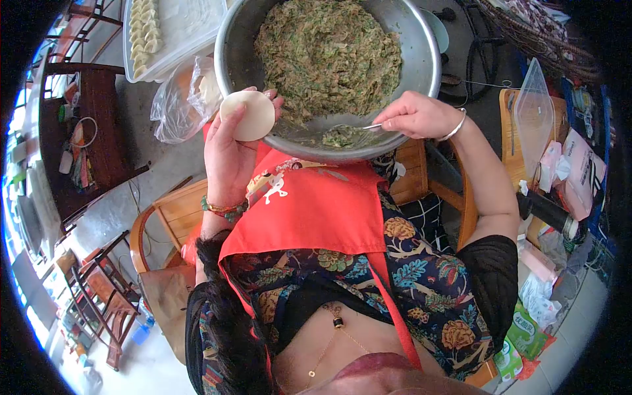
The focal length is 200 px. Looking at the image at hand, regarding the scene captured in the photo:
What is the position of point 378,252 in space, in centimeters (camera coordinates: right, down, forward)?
(6.6, 6.0, 19.3)

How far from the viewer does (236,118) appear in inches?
8.78

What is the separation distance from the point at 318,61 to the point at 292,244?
326mm

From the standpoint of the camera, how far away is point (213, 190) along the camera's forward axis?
0.243m

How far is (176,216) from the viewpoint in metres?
0.684

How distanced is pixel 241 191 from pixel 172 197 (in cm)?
52.1

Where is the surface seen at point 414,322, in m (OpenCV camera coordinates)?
(0.089, 0.114, 0.137)

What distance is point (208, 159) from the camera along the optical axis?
0.747 ft

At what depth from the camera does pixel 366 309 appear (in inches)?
6.19

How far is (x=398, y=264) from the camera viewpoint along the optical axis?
18.4 centimetres

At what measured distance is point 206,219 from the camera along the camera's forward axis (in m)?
0.280

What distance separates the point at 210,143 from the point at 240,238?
12.2 cm

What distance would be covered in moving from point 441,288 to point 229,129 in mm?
294

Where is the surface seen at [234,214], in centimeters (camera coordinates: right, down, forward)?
(-11.4, 2.9, 27.6)

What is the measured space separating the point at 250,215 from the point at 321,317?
0.464 feet

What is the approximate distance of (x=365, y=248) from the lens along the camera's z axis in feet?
0.642

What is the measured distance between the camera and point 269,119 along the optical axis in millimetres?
252
